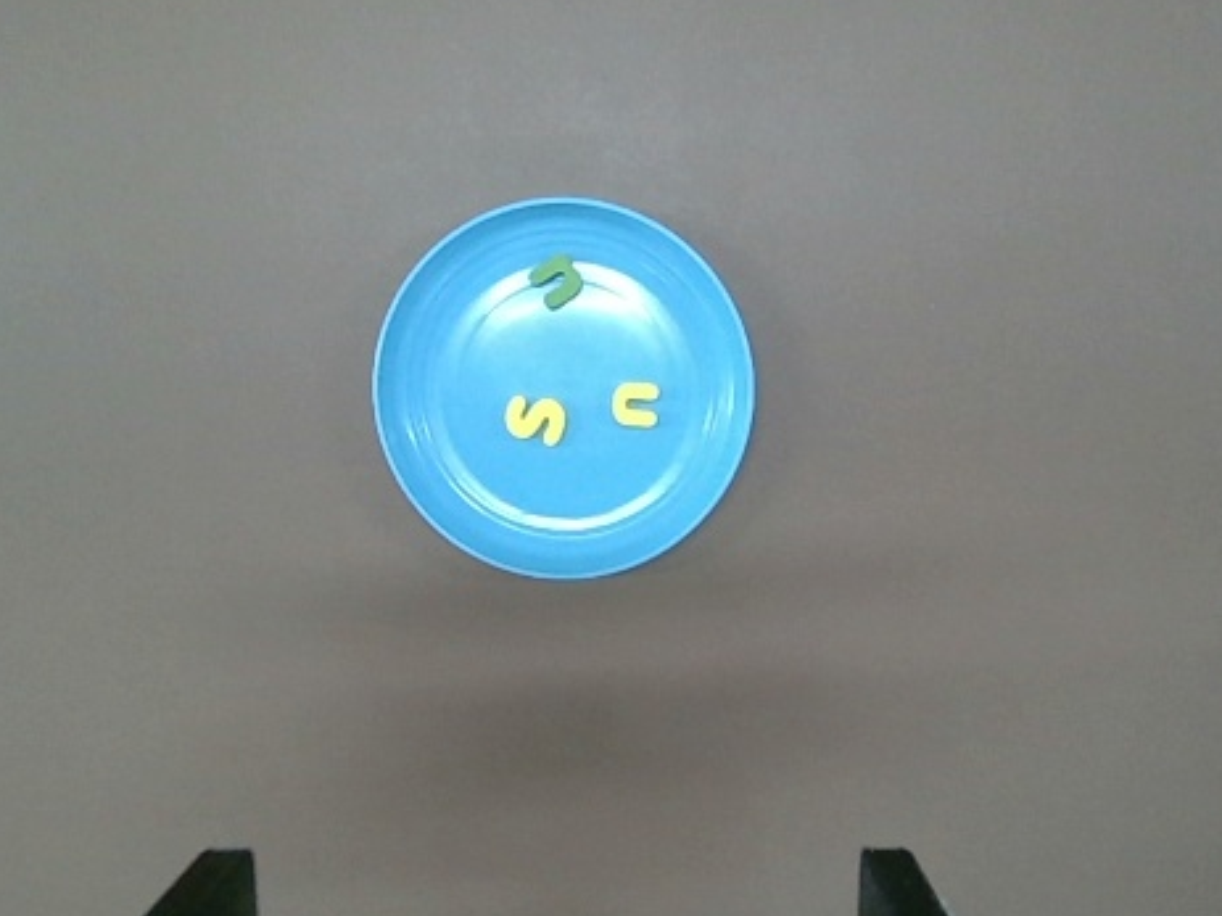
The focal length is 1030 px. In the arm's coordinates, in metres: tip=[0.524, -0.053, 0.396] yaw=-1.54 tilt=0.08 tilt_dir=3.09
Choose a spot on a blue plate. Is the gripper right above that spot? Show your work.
Blue plate: at (560, 378)
Where the gripper would land: (611, 474)
Gap right in the image ~ -0.026 m
Gap up in the image ~ 0.052 m
Image right, in the arm's axes = (cos(yaw), sin(yaw)) = (cos(-1.54), sin(-1.54)) = (0.031, -1.000)
Image up, in the arm's axes = (-sin(yaw), cos(yaw)) = (1.000, 0.031)
Move = gap right * image right + gap up * image up = -0.026 * (0.031, -1.000) + 0.052 * (1.000, 0.031) = (0.051, 0.028) m
New position = tip + move = (0.524, -0.053) + (0.051, 0.028) = (0.575, -0.025) m
Distance to move = sqrt(0.051**2 + 0.028**2) = 0.058 m
Lined up (within 0.02 m)? 0.058 >= 0.02, so no
